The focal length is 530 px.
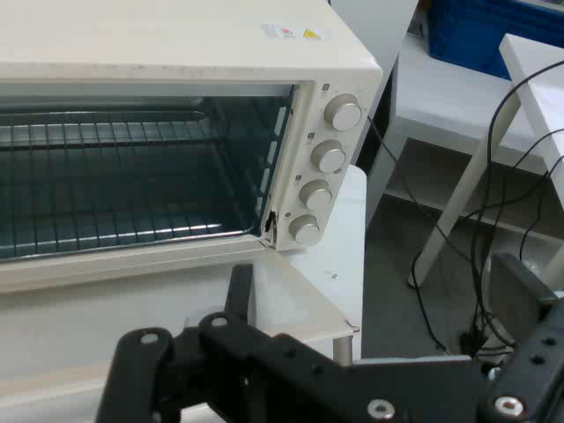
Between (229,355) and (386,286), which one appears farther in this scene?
(386,286)

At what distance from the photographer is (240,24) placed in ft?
1.895

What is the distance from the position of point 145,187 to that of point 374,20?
82.3cm

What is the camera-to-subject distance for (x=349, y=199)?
946 millimetres

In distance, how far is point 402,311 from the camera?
159.7 cm

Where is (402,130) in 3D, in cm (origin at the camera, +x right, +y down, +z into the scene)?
(30.4, -20.3, 135.6)

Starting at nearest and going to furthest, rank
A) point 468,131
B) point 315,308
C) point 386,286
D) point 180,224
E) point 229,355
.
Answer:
point 229,355 → point 315,308 → point 180,224 → point 468,131 → point 386,286

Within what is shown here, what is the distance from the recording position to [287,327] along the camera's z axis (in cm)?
53.6

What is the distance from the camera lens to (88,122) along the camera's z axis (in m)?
0.787

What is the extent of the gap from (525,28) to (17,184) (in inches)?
54.94

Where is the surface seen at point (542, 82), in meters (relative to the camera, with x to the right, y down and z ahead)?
(0.502, -0.249, 1.040)

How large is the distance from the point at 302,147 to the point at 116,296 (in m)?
0.290

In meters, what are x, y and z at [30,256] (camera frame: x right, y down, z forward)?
(-0.290, 0.052, 0.618)

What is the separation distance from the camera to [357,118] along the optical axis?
60.2cm

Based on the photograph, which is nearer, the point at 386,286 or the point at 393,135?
the point at 393,135

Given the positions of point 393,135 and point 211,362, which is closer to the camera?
point 211,362

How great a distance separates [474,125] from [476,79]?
27.8 cm

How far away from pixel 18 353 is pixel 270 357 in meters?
0.545

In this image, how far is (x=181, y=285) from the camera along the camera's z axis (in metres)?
0.694

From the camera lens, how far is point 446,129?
4.401ft

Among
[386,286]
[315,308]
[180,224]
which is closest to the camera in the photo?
[315,308]

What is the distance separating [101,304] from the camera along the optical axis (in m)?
0.641

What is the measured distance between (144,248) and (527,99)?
0.766 metres
